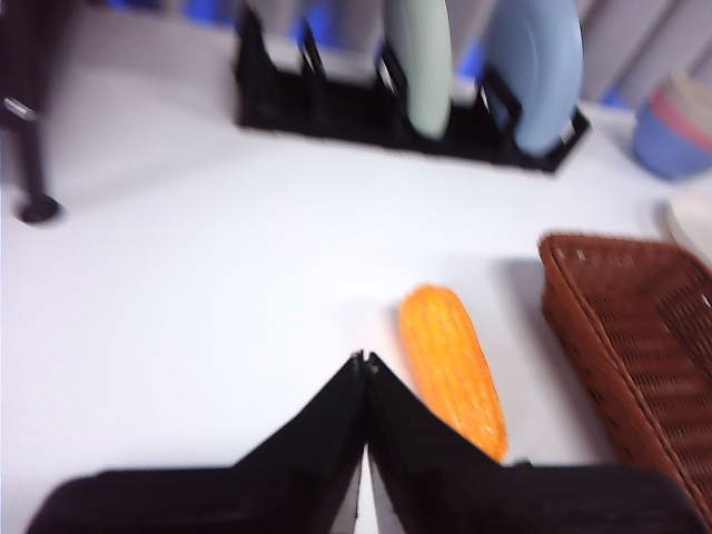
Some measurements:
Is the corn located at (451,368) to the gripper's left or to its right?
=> right
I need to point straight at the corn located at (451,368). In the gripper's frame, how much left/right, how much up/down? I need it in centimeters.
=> right: 5.6 cm; down: 10.5 cm
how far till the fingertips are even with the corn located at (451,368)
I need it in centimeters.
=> 17.0 cm
